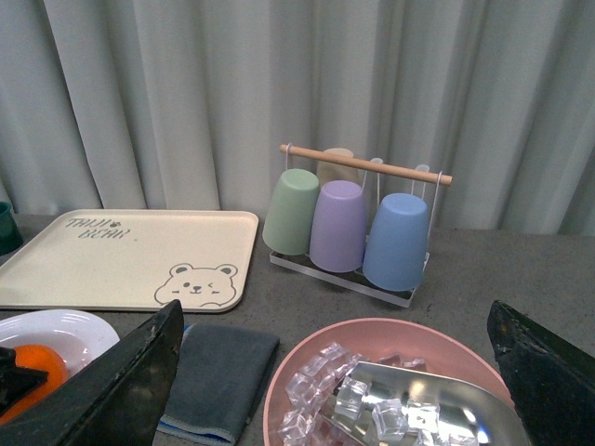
**Question:** Out of the surface at x=338, y=222 and the surface at x=458, y=158, which is closer in?
**Answer:** the surface at x=338, y=222

**Question:** Give me the depth of the surface at x=86, y=174.
**Answer:** approx. 0.693 m

**Question:** How much greater is the camera distance to the surface at x=66, y=194 than to the surface at x=297, y=422?
**Answer:** approx. 0.423 m

**Question:** Say whether the surface at x=209, y=362 is located less than 0.2 m from the camera that shot this. Answer yes or no.
**Answer:** no

**Question:** Using depth, how far is the surface at x=86, y=174 from the surface at x=535, y=38?
**Answer:** approx. 0.786 m

**Question:** What distance is the surface at x=535, y=38 from the camera at?
**Answer:** approx. 0.546 m

